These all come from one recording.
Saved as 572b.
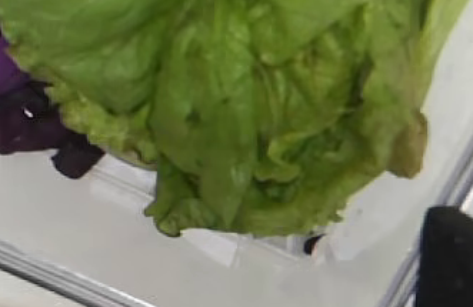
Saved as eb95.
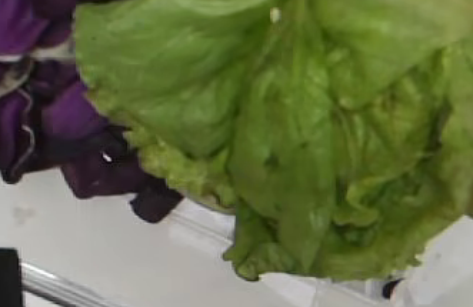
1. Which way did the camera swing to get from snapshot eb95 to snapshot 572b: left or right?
Right
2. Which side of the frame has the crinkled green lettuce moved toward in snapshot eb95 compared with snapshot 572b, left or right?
Right
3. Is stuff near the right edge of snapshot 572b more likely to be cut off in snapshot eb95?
Yes
